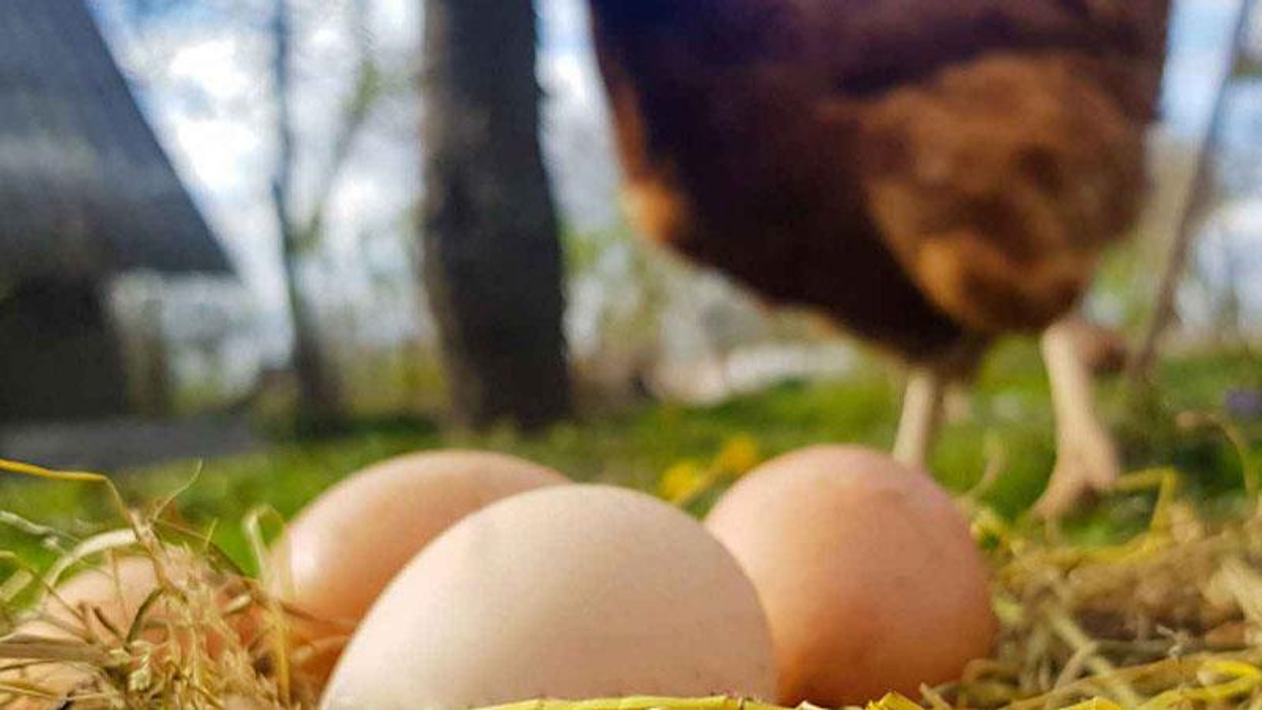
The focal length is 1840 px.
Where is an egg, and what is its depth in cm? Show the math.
Pixel: (380, 534)
Opposite edges: (286, 600), (504, 455)
Apparent span = sqrt((504 - 286)^2 + (600 - 455)^2) = 262 px
True span ≈ 4.1 cm
Distance = focal length * true span / apparent span = 1840 * 4.1 / 262 = 28.8 cm
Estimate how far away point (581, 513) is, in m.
0.260
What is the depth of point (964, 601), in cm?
28.4
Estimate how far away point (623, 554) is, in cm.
25.4
